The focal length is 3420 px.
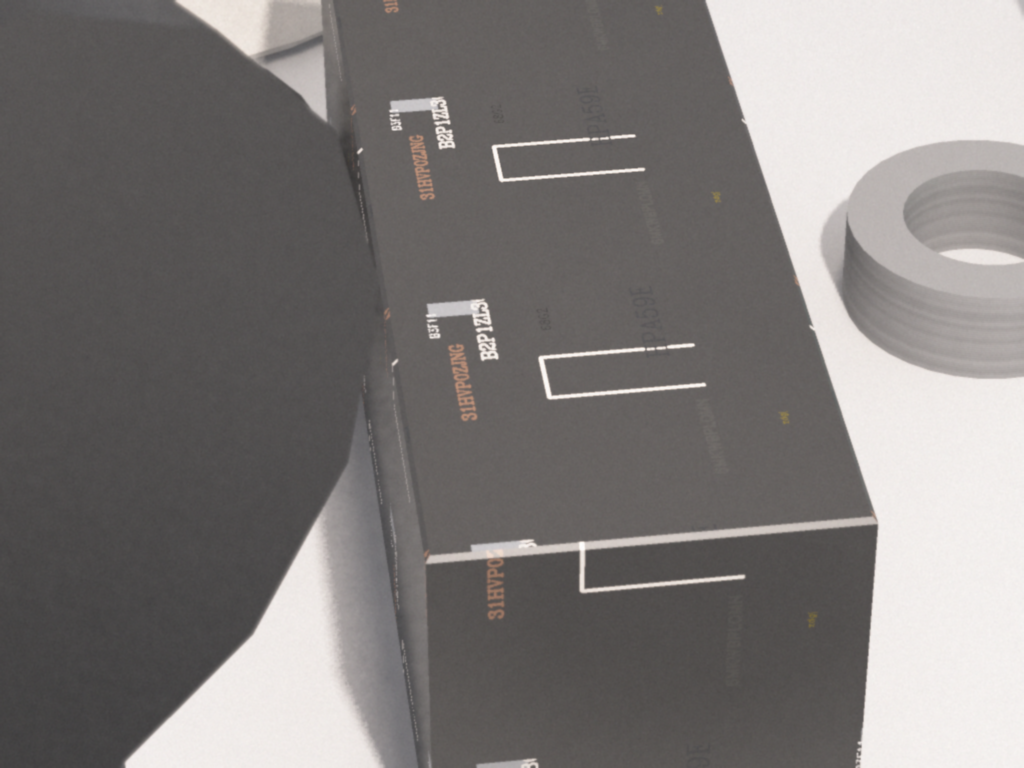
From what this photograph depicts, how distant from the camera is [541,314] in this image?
0.55 meters

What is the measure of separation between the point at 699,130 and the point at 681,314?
5.4 cm

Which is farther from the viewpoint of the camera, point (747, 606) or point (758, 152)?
point (758, 152)

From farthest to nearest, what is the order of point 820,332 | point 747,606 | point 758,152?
point 758,152, point 820,332, point 747,606

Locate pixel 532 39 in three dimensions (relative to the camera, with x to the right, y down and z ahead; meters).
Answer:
(0.004, -0.062, 0.621)

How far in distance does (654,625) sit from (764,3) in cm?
27.1

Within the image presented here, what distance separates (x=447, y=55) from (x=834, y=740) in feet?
0.50

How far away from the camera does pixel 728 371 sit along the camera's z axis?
542mm

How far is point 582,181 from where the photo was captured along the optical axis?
0.58 metres

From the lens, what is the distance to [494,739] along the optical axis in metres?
0.53

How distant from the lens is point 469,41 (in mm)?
620

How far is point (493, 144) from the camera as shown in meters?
0.59

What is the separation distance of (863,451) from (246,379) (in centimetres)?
30.2

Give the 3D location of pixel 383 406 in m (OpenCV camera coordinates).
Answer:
(-0.022, 0.004, 0.580)

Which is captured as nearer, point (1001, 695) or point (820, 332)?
point (1001, 695)

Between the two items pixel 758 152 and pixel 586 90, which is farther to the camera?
pixel 758 152

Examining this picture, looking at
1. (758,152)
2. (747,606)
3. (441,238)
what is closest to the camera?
(747,606)

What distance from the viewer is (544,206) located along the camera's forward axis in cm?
57.8

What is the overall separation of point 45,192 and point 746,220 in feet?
0.89

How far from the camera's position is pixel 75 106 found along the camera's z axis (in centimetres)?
31.4

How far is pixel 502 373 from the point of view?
542 mm

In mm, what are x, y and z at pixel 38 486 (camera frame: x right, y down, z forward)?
(-46, 10, 334)

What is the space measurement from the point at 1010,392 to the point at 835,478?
0.14m
